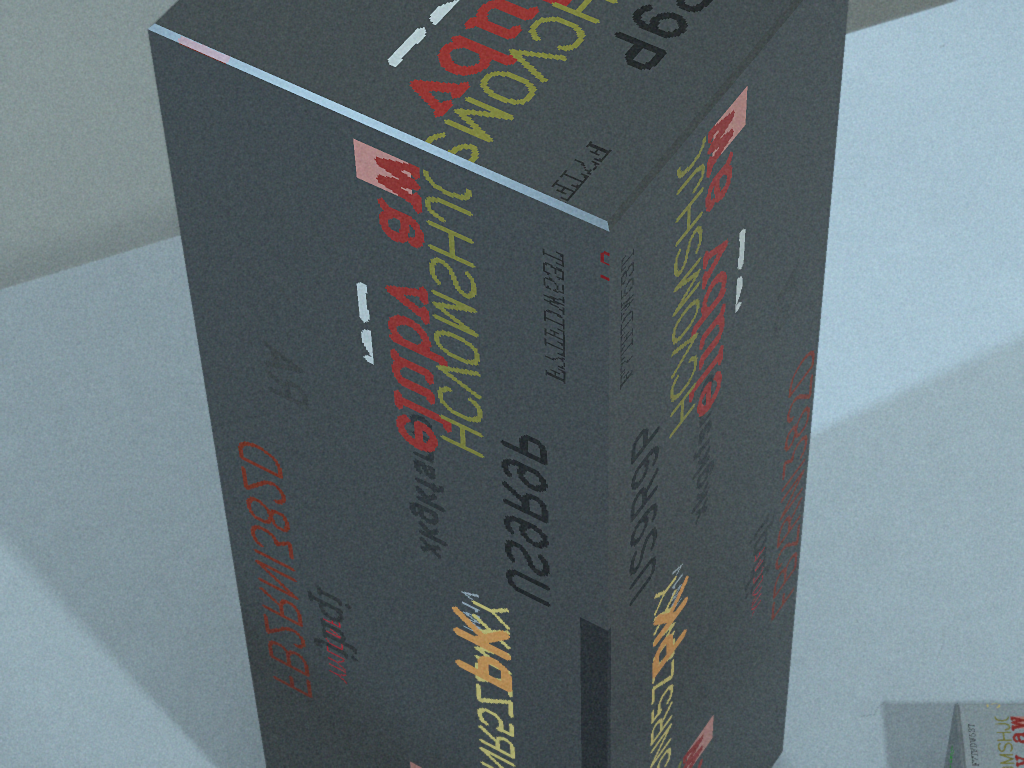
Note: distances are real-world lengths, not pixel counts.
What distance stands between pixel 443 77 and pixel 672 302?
0.152 feet

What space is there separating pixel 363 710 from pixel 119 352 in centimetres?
16.5

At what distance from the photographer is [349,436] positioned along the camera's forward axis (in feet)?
1.459

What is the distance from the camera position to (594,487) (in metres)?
0.416

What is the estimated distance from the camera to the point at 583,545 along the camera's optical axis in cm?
42.8

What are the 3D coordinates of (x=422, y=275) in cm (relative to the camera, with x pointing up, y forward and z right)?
(1.5, 40.4, -1.3)

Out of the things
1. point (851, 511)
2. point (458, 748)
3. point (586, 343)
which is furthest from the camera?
point (851, 511)

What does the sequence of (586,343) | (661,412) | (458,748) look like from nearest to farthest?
(586,343)
(661,412)
(458,748)

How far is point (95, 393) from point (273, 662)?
14.2 cm

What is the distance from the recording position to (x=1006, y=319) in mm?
644

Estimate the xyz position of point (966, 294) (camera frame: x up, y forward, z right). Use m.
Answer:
(0.020, 0.649, 0.103)

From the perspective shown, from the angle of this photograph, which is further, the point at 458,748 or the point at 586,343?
the point at 458,748

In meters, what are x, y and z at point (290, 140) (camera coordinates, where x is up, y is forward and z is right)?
(0.034, 0.400, -0.031)

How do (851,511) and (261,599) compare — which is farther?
(851,511)

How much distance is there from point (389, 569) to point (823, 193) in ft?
0.306

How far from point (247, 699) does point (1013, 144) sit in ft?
0.766

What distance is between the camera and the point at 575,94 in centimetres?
38.9

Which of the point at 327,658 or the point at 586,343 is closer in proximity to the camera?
the point at 586,343

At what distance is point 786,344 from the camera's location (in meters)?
0.461

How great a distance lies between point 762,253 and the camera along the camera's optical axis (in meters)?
0.431

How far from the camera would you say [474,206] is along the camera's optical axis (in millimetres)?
386

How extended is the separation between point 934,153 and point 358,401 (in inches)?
10.96

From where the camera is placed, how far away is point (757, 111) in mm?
404
